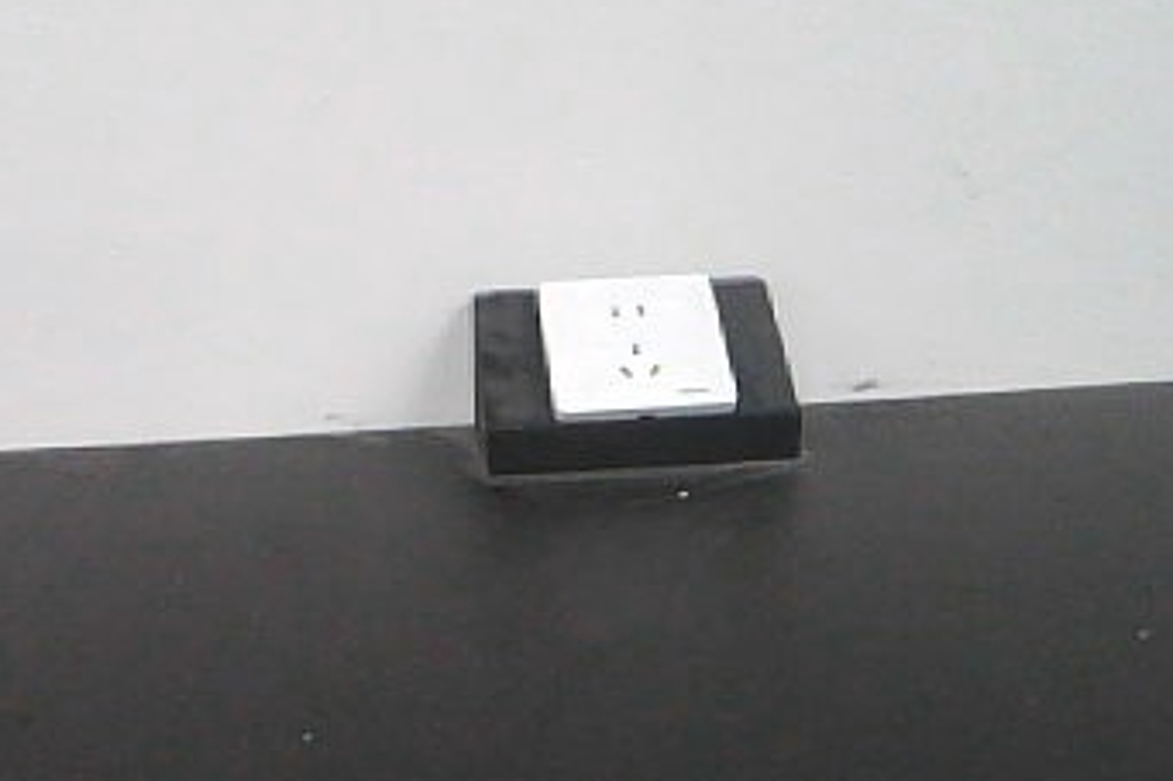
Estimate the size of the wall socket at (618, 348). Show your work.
Actual span ≈ 8.5 cm
Endpoints: (543, 352), (722, 343)
Span in the image = √((722 − 543)² + (352 − 343)²) = 179 px
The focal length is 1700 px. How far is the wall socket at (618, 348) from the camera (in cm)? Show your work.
Distance from the camera = focal length × actual span / span in the image = 1700 × 8.5 / 179 = 80.7 cm
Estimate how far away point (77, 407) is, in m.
0.856
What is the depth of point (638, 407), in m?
0.784
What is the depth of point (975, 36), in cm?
81.0
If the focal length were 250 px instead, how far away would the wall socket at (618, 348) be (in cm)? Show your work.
Distance from the camera = focal length × actual span / span in the image = 250 × 8.5 / 179 = 11.9 cm
